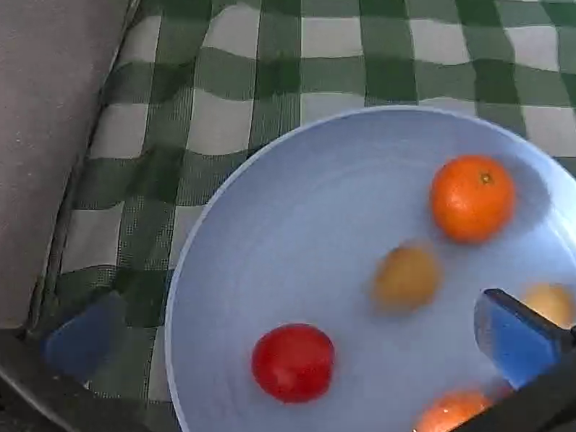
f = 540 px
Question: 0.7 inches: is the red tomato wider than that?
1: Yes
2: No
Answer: 1

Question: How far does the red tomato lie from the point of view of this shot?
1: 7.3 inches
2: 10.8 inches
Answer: 1

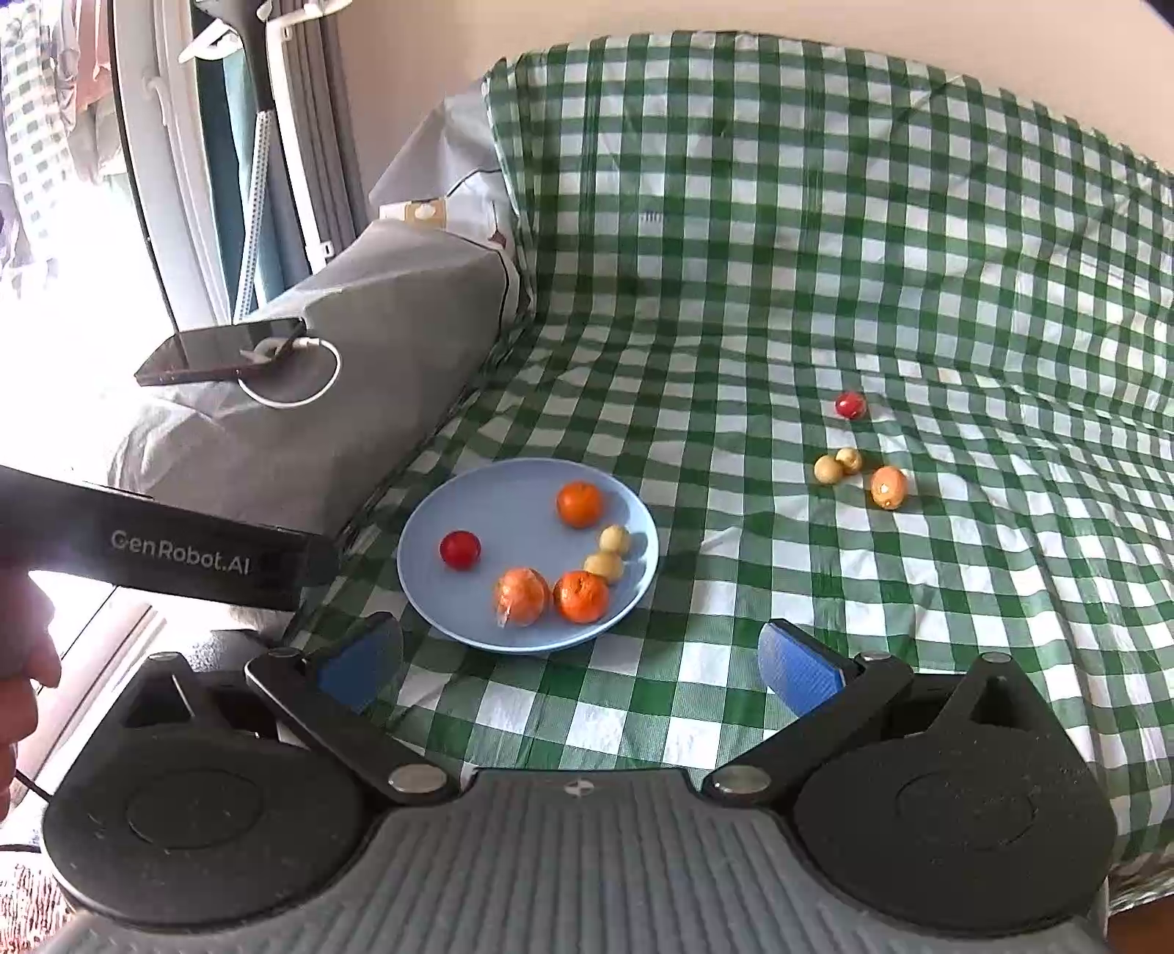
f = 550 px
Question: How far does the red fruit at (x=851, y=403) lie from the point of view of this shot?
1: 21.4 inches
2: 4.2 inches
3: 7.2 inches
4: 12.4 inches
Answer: 1

